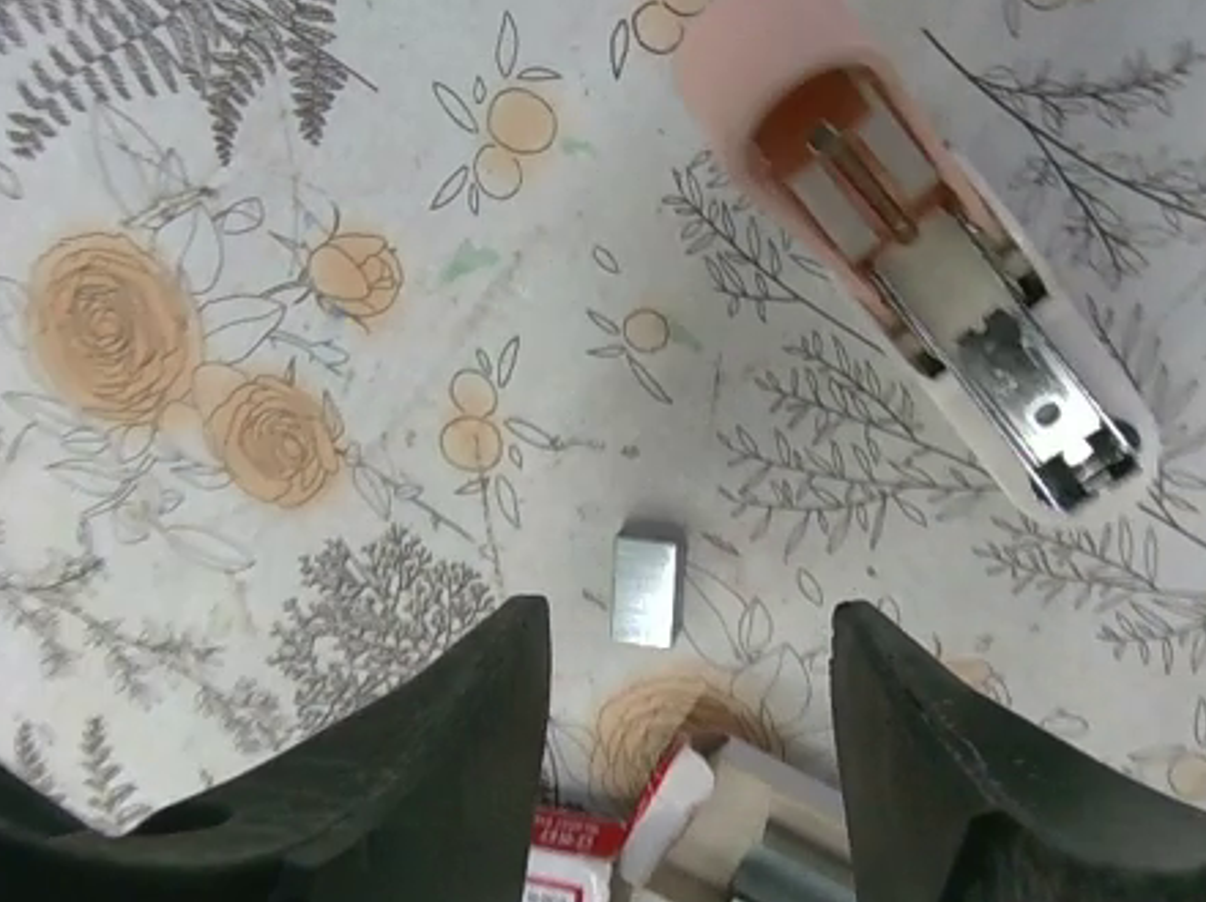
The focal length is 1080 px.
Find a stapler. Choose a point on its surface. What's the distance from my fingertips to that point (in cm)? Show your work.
Where the fingertips would meet: pixel (688, 624), depth ≈ 14.9 cm
Stapler: pixel (808, 116), depth ≈ 12.0 cm
Forward = object depth − fingertip depth = 12.0 − 14.9 = -2.9 cm
Right of the fingertips ≈ 1.4 cm
Down from the fingertips ≈ -6.0 cm
Distance = √(forward² + right² + down²) = √((-2.9)² + 1.4² + (-6.0)²) = 6.8 cm
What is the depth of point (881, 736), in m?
0.106
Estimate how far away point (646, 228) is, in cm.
19.2
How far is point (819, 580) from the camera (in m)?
0.204
